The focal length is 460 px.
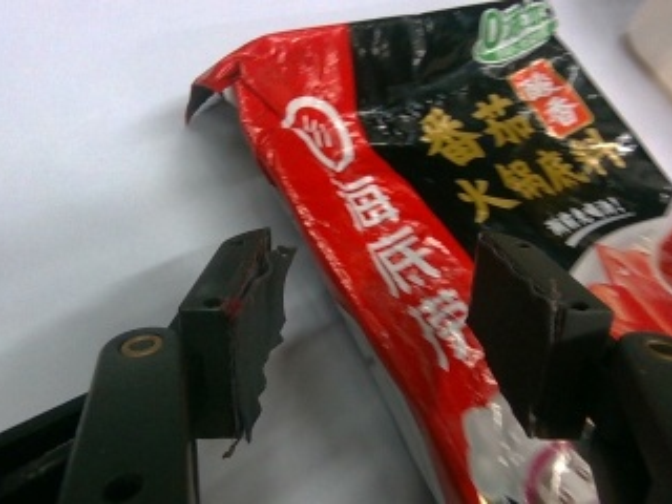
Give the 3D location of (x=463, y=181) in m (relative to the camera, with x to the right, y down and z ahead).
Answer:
(0.039, -0.022, 0.141)

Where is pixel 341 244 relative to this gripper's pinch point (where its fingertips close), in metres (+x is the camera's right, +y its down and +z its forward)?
(-0.007, -0.009, -0.001)

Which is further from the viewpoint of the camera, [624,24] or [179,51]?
[624,24]

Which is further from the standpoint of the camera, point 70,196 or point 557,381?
point 70,196

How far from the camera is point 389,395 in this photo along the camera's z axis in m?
0.117

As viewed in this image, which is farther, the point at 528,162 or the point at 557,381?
the point at 528,162

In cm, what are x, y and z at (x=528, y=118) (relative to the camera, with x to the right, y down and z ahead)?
(6.9, -4.8, 16.4)

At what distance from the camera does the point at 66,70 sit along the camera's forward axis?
0.458ft

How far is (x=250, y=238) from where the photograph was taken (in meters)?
0.096

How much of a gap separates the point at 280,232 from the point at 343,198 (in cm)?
2.7

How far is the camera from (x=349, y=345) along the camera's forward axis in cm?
13.0

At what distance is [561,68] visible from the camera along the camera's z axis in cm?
17.6

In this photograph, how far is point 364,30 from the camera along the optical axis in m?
0.142

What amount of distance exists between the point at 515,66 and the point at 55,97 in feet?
0.516

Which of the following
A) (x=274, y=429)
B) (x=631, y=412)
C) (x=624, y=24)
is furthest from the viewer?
(x=624, y=24)

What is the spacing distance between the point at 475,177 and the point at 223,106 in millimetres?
85

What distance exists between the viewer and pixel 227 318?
6.8cm

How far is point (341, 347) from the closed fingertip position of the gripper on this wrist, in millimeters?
26

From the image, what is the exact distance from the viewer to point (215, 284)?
0.250ft

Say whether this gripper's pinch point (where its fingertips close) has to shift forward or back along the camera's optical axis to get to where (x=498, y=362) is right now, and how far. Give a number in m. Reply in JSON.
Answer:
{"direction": "back", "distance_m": 0.028}

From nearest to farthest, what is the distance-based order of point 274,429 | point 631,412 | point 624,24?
point 631,412 → point 274,429 → point 624,24

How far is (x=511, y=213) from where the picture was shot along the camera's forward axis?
0.137m

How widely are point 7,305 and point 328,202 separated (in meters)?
0.082

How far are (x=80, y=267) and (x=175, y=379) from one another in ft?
0.243

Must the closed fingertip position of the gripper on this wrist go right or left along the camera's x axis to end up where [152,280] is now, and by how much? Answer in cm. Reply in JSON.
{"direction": "left", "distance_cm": 5.8}

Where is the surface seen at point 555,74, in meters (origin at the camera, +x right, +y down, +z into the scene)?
(0.084, -0.068, 0.175)
